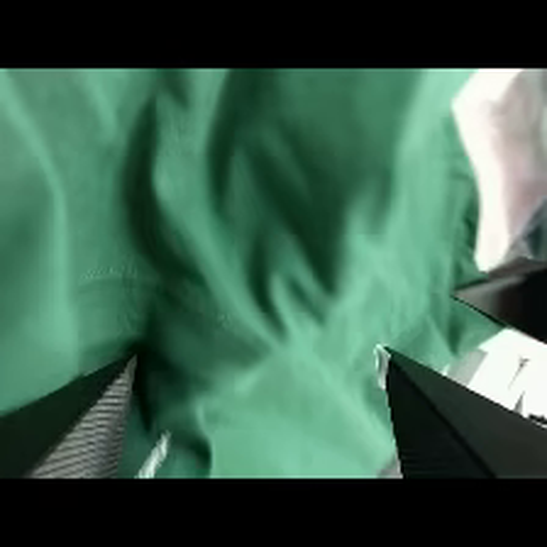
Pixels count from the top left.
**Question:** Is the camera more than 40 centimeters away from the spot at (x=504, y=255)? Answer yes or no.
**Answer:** Yes

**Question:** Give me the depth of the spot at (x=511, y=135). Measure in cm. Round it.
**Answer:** 56 centimeters

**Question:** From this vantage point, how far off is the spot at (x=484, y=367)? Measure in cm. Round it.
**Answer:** 62 centimeters

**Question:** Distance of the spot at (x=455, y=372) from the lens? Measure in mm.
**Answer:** 559 millimeters

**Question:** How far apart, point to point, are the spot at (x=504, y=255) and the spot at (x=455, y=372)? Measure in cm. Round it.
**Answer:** 15 centimeters

